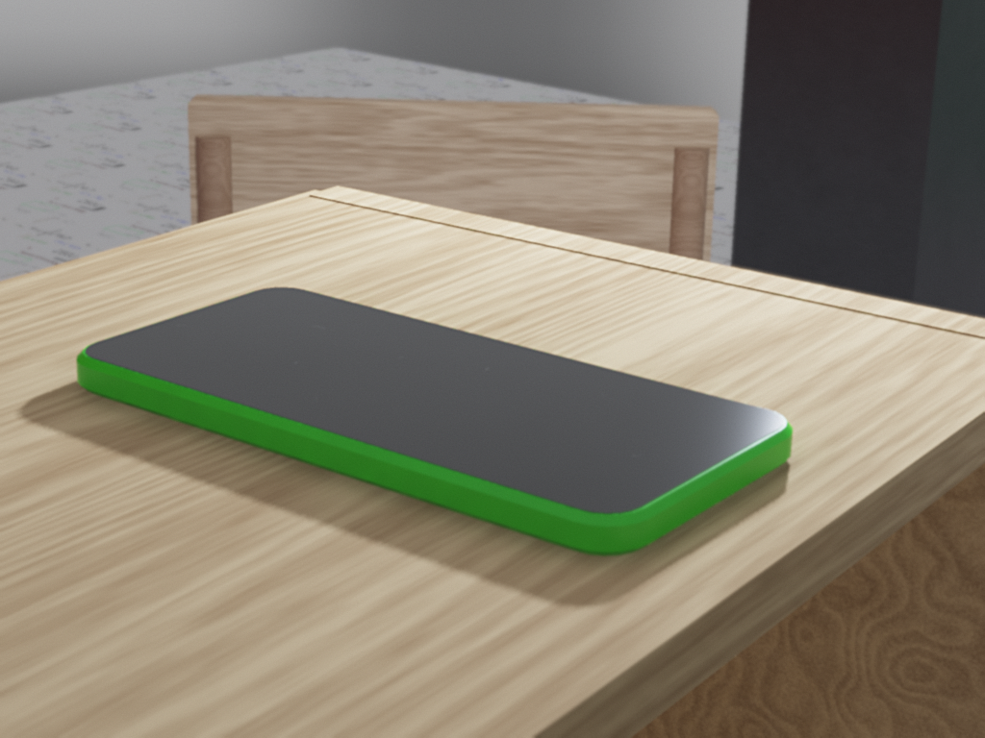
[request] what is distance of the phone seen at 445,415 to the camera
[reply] 38.9 cm
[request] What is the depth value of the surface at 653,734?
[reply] 56.2 cm
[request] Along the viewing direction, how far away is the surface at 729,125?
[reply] 548.8 cm
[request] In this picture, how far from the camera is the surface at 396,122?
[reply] 153.2 cm
